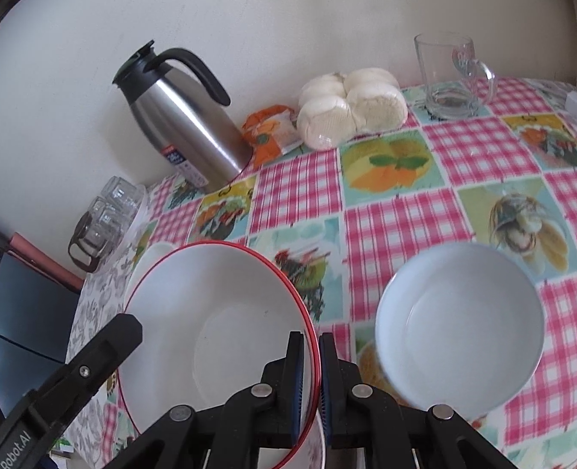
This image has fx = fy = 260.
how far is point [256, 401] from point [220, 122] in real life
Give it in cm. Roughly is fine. 41cm
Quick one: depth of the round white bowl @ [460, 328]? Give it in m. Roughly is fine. 0.15m
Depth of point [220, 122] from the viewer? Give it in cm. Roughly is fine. 39cm
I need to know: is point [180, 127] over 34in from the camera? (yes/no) no
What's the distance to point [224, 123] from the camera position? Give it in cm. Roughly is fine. 39cm
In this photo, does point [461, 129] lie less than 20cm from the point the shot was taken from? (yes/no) no
